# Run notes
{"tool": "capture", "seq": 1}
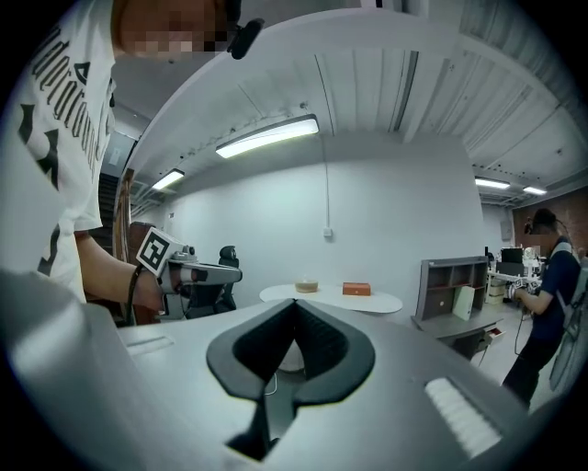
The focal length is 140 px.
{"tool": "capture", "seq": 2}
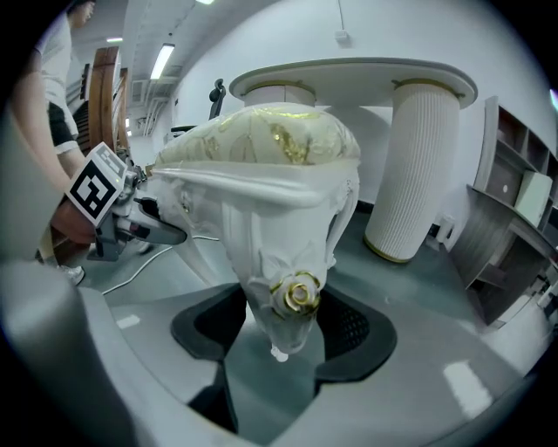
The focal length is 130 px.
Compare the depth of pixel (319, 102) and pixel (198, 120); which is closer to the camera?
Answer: Pretty sure it's pixel (319, 102).
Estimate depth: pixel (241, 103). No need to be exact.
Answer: Its depth is about 4 ft.
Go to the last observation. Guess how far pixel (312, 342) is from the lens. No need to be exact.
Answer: Pixel (312, 342) sits about 1 ft away.
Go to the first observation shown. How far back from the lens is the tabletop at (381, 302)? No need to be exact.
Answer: Approximately 3 ft.
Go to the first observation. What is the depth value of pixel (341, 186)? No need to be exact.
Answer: It's 5 ft away.
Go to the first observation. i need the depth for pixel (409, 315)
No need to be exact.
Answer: The camera is 4 ft from pixel (409, 315).
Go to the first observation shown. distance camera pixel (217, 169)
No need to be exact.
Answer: That's 7 ft.
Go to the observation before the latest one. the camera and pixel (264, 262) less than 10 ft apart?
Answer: yep
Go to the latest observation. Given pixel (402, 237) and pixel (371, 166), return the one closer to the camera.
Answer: Should be pixel (402, 237).
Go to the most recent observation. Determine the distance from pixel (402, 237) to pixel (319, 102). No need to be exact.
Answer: Roughly 3 ft in a straight line.
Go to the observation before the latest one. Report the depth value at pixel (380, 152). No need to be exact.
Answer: 5 ft.
